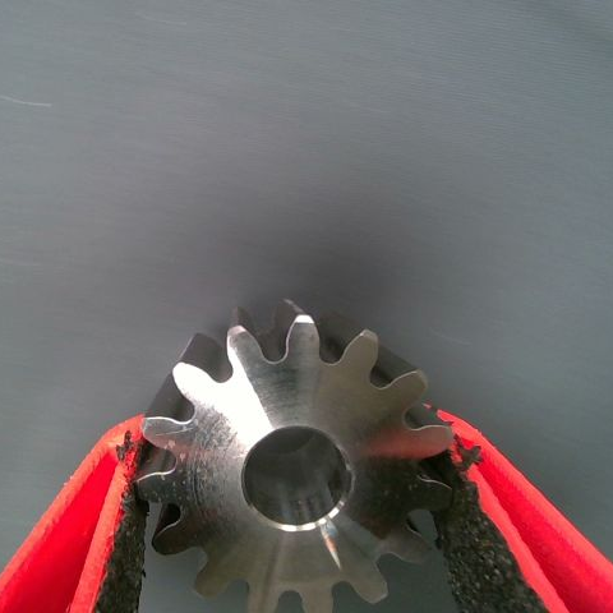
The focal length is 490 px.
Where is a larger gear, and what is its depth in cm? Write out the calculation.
Location: (332, 482)
Endpoints: (152, 409), (408, 511)
Size in pixels = √((408 - 152)² + (511 - 409)²) = 276 px
Real size ≈ 4.3 cm
Distance from the camera = focal length × real size / size in pixels = 490 × 4.3 / 276 = 7.6 cm
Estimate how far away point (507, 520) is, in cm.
6.7
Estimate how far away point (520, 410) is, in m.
0.123
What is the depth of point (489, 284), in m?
0.118
